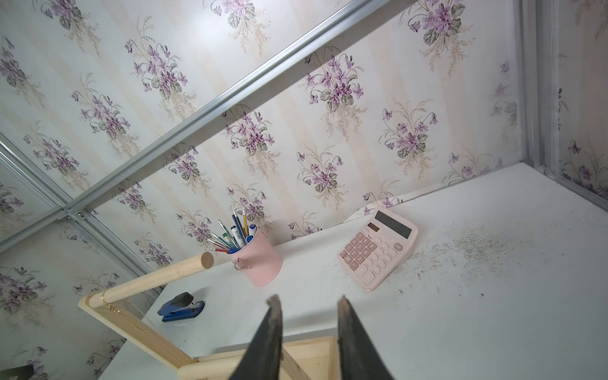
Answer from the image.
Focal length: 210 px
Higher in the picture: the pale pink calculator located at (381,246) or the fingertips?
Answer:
The pale pink calculator located at (381,246) is higher in the picture.
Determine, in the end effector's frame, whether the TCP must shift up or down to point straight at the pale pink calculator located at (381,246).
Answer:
Shift down.
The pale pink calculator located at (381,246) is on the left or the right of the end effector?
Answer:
Looks like right.
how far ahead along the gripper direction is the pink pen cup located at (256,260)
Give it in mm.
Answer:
317mm or so.
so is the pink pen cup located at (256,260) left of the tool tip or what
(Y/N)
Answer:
Y.
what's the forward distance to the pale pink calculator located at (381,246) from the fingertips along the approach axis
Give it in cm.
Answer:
Something like 26.8cm.
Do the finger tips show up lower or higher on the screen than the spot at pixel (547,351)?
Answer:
The finger tips are higher in the image.
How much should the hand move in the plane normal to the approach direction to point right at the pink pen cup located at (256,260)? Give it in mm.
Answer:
It's 120mm to the left and 278mm down in the gripper's frame.
